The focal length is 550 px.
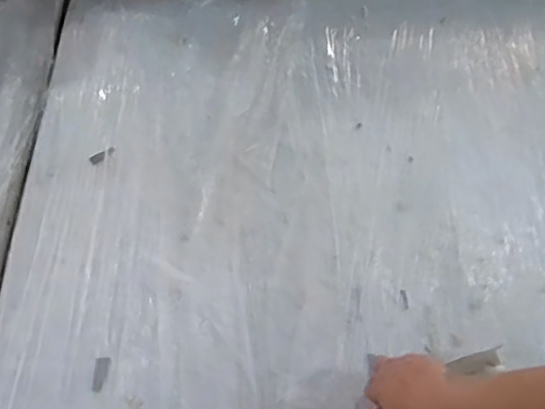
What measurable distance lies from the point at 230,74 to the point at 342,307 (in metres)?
0.509

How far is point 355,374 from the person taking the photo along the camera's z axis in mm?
787

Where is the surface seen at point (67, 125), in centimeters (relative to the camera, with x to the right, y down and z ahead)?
(-38.4, -14.6, 104.7)

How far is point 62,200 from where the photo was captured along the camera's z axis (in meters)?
0.964

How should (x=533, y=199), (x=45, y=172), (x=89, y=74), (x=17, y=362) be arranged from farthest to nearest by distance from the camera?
(x=89, y=74) → (x=45, y=172) → (x=533, y=199) → (x=17, y=362)

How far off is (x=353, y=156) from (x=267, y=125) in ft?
0.547

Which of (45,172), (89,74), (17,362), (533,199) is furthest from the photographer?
(89,74)

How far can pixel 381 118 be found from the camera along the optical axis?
1.013 m

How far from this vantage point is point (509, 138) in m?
0.976

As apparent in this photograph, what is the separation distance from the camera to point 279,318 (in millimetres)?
832

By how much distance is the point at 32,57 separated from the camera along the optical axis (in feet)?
3.690

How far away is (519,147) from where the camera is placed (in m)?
0.967

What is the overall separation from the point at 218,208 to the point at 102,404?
352 mm

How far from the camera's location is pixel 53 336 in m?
0.840

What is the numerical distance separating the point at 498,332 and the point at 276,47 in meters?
0.668

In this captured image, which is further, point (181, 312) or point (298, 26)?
point (298, 26)

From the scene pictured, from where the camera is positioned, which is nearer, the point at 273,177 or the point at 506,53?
the point at 273,177

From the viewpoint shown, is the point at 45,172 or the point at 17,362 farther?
the point at 45,172

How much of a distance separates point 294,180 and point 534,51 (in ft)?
1.762

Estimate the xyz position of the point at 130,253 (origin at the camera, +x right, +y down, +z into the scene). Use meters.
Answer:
(-0.231, 0.080, 0.899)

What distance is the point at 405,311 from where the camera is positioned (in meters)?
0.828

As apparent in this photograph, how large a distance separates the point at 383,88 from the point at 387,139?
0.407ft

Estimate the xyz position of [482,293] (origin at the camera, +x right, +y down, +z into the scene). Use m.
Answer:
(0.323, 0.137, 0.836)
